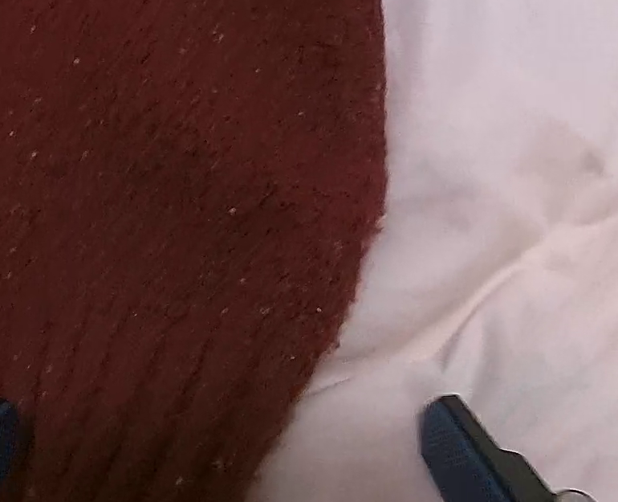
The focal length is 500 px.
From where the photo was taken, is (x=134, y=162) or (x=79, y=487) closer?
(x=79, y=487)

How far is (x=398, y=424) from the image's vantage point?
111 millimetres

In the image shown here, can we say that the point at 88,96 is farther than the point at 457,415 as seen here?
Yes

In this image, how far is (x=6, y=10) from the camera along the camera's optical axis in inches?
5.43

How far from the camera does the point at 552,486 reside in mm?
109

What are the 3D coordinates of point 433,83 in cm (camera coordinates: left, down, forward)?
(-3.8, -5.0, 14.0)

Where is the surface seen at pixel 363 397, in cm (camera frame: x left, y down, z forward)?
(-1.4, 3.4, 11.4)

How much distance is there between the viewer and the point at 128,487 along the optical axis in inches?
3.75

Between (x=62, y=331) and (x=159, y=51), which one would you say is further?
(x=159, y=51)

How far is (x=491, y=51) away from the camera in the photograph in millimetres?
144

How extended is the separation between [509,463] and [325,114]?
0.09 meters

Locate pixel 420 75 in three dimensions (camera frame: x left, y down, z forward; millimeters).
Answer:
(-35, -52, 141)

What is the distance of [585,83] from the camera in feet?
0.47

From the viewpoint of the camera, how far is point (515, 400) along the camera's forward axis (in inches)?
4.46

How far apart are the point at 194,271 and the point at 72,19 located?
98 mm

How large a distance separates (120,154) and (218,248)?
0.04 metres

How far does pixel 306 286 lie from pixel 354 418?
0.03 m

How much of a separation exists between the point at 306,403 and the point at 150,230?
2.20 inches

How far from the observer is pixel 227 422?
101 mm

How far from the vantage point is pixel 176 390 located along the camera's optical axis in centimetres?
10.2
